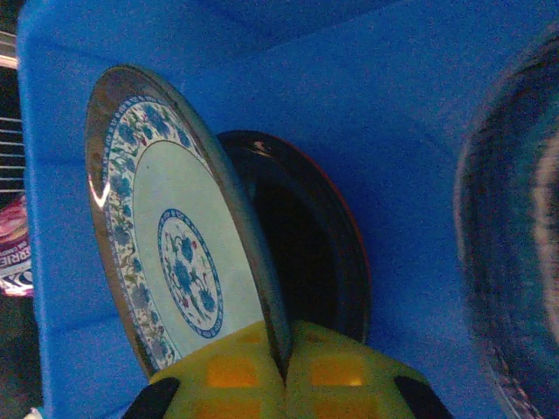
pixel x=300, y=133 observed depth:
17 centimeters.
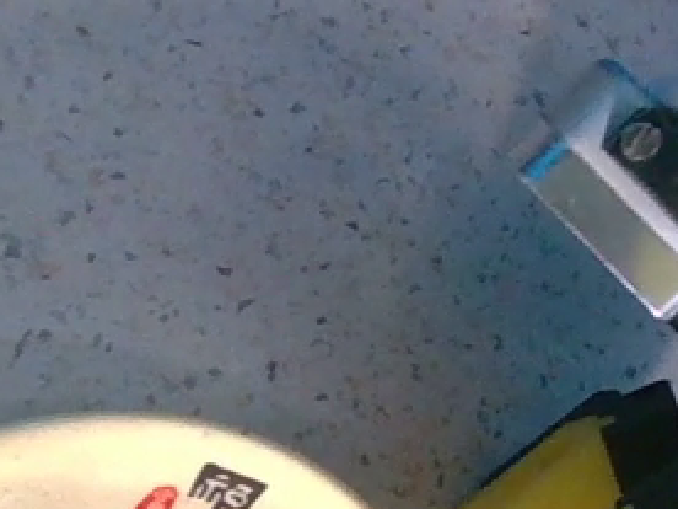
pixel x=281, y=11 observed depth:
20 centimeters.
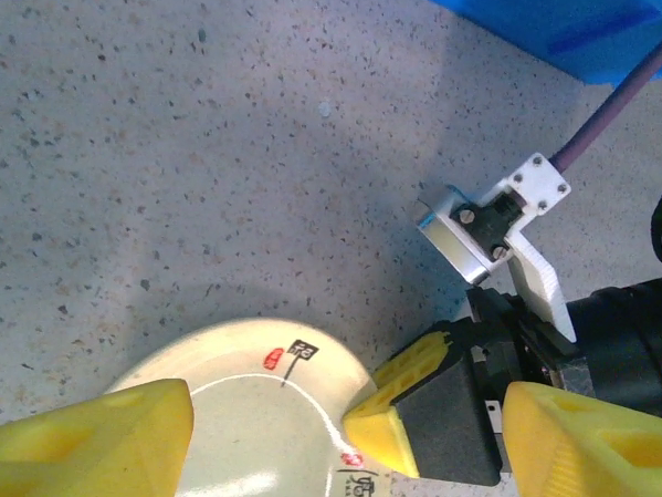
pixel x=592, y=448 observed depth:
6 centimeters.
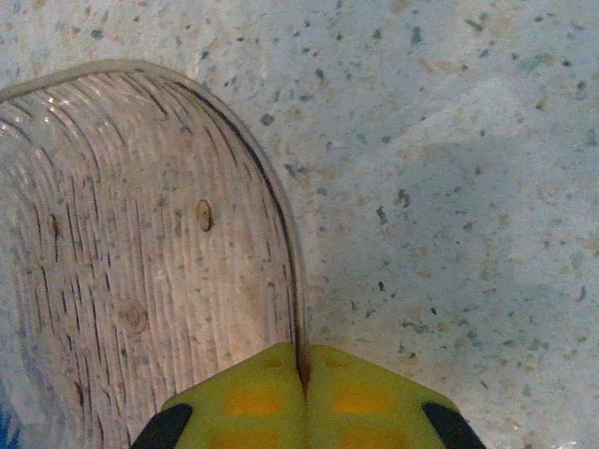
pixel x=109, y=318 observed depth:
13 centimeters.
